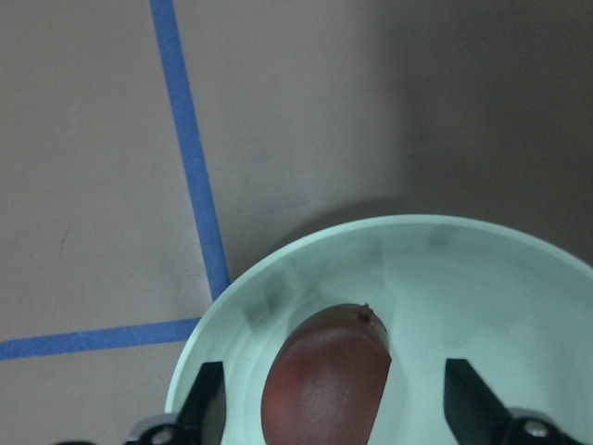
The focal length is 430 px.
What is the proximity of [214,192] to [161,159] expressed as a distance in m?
0.03

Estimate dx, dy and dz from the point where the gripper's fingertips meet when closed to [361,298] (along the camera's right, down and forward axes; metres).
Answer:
(0.014, -0.027, 0.017)

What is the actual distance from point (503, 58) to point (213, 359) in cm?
16.5

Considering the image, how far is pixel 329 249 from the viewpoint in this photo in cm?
16.4

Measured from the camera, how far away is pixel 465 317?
17.4cm

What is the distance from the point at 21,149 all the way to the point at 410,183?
0.567ft

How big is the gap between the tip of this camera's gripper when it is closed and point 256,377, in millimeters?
43

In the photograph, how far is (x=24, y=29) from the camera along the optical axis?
0.611 ft

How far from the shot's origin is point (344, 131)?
175 mm

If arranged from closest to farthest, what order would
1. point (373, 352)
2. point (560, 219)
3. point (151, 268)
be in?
point (373, 352) → point (560, 219) → point (151, 268)

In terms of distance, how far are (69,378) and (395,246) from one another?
0.17m

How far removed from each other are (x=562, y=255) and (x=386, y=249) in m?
0.06

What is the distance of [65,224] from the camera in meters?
0.20

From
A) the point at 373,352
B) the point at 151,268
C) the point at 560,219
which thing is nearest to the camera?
the point at 373,352

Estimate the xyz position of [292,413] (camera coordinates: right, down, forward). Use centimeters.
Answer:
(-0.2, 6.5, 14.8)

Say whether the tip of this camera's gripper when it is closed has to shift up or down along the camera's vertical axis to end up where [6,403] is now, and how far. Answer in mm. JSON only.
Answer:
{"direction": "down", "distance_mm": 32}

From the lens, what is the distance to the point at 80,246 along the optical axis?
0.647 ft

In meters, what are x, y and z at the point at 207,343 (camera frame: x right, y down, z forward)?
(-0.036, 0.047, 0.171)

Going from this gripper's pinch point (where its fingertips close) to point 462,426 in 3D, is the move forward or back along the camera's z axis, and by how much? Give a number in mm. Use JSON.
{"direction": "back", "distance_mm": 28}

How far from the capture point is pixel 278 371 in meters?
0.15

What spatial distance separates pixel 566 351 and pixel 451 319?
0.143ft

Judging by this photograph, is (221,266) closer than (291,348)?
No

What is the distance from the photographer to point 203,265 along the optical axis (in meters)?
0.19

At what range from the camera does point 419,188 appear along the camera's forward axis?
174 millimetres

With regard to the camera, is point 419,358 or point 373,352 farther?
point 419,358

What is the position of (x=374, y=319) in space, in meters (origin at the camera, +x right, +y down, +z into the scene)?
(0.030, 0.037, 0.168)

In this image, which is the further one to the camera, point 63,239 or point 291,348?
point 63,239
